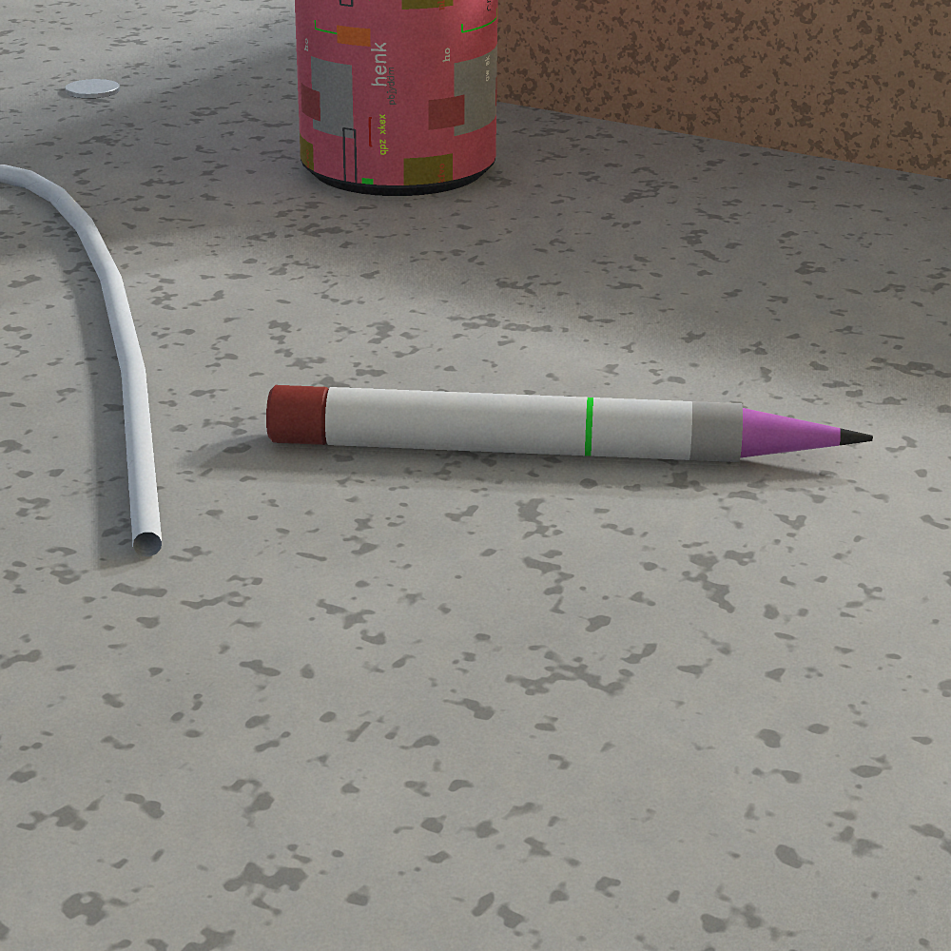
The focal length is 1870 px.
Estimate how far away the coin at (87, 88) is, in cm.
72.7
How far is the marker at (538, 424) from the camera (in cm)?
43.4
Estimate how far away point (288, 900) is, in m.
0.298
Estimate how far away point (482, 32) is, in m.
0.596
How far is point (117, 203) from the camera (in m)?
0.601
